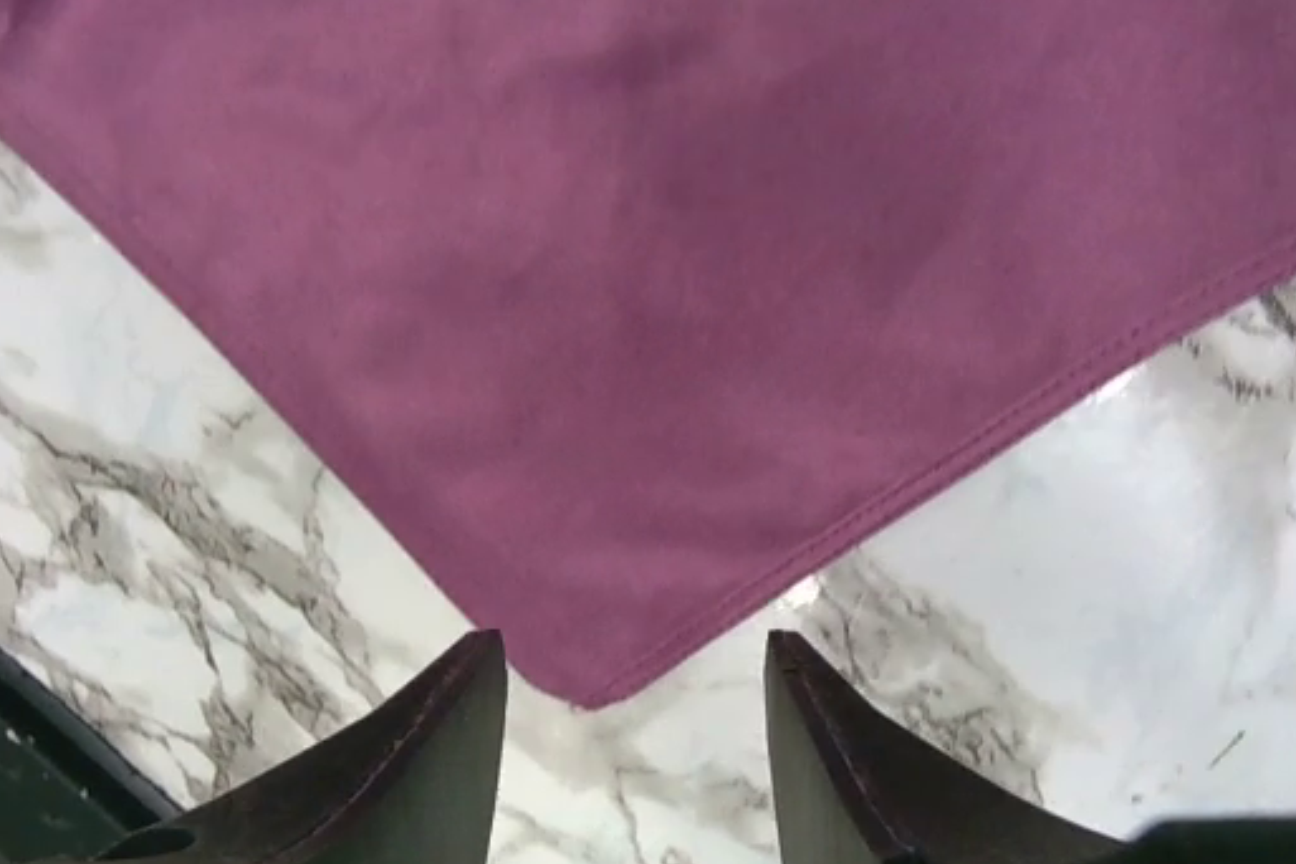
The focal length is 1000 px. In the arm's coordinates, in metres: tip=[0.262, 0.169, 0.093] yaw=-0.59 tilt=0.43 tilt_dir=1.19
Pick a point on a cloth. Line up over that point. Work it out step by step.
Cloth: pixel (648, 241)
Going straight down, the gripper lands at: (679, 455)
Error right in the image ≈ -0.006 m
Error up in the image ≈ 0.047 m
Image right, in the arm's axes = (cos(yaw), sin(yaw)) = (cos(-0.59), sin(-0.59)) = (0.831, -0.556)
Image up, in the arm's axes = (-sin(yaw), cos(yaw)) = (0.556, 0.831)
Move = error right * image right + error up * image up = -0.006 * (0.831, -0.556) + 0.047 * (0.556, 0.831) = (0.021, 0.042) m
New position = tip + move = (0.262, 0.169) + (0.021, 0.042) = (0.283, 0.211) m
Distance to move = sqrt(0.021^2 + 0.042^2) = 0.047 m
Lined up before the move (within 0.02 m)? 0.047 >= 0.02, so no
